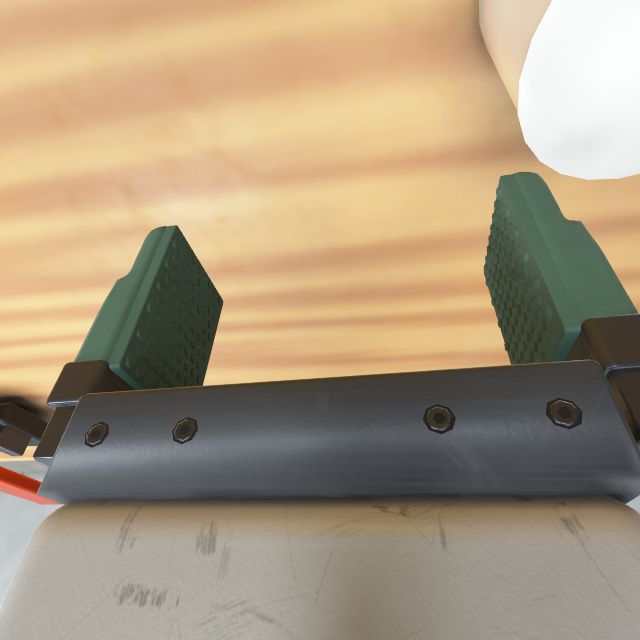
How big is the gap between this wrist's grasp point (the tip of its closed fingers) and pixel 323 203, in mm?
126

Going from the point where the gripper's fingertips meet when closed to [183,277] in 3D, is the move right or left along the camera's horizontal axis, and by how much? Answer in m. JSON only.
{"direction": "left", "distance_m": 0.049}

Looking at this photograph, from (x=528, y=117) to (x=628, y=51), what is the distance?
26mm

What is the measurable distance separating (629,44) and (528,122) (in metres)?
0.028

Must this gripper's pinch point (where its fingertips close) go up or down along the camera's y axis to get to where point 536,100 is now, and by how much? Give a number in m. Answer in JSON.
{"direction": "up", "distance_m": 0.042}

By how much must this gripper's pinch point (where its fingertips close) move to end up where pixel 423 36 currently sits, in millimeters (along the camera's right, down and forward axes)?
(40, -102, 45)

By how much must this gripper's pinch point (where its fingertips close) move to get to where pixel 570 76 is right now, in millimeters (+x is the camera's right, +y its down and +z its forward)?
(65, -45, -18)

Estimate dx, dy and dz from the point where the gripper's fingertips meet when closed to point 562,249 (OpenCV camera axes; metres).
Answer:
(0.046, 0.008, -0.045)

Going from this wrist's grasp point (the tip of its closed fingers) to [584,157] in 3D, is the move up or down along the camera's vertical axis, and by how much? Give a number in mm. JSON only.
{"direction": "up", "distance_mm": 30}

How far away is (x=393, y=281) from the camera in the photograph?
29.8 cm

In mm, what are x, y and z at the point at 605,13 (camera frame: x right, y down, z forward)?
(72, -78, 100)

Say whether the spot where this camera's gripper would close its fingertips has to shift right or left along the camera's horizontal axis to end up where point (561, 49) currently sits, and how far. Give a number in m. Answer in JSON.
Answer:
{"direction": "right", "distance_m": 0.059}

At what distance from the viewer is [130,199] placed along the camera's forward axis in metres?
0.248

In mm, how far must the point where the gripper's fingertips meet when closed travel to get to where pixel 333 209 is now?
128

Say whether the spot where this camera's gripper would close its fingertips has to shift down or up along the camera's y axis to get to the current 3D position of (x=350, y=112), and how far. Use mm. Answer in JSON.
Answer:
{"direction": "up", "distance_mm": 83}

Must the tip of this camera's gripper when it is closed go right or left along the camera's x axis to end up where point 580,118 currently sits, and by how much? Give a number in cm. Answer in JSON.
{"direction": "right", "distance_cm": 7.4}

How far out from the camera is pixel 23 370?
43.3cm

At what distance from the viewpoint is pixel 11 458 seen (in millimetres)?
690

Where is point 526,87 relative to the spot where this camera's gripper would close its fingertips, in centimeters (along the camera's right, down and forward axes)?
(5.6, -4.6, -1.3)

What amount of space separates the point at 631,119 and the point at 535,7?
44mm
